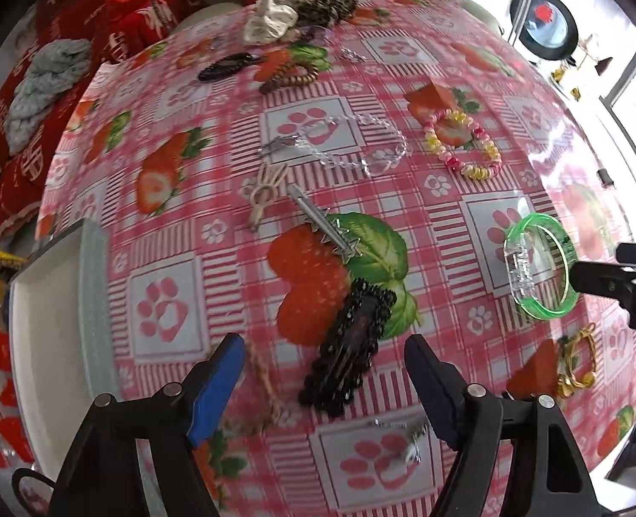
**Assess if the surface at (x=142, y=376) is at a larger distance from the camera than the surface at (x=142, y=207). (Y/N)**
N

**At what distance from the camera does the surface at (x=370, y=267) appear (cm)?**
15.3 cm

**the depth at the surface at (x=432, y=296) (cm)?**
14.4 cm

